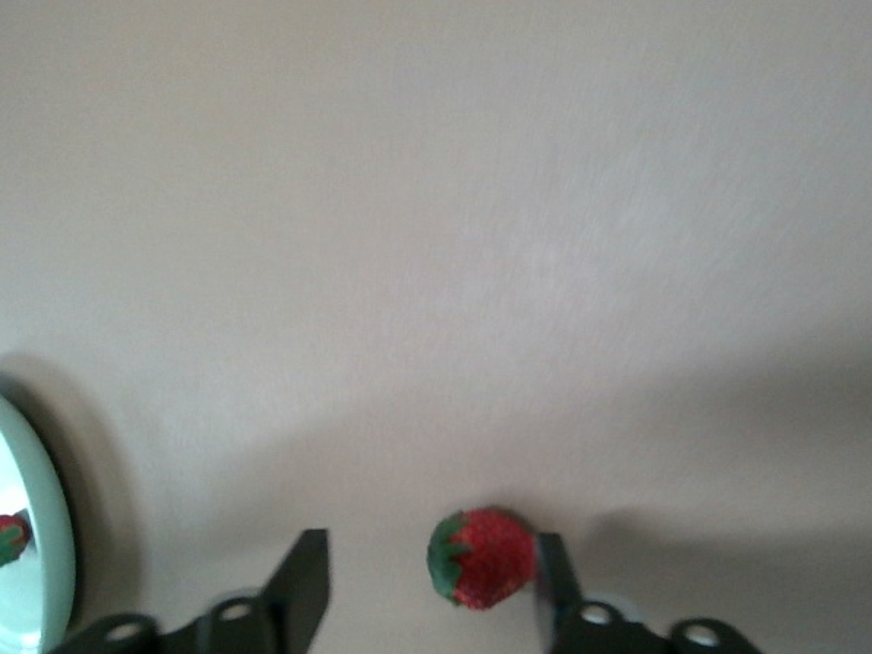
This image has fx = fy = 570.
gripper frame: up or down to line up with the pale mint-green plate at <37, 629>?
down

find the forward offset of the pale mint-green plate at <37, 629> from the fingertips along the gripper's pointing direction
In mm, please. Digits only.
170

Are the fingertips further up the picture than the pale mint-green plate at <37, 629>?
yes

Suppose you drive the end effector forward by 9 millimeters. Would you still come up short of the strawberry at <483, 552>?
yes

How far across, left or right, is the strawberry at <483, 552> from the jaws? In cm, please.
right: 1.5

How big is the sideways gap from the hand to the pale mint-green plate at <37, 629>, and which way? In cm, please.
left: 25.5

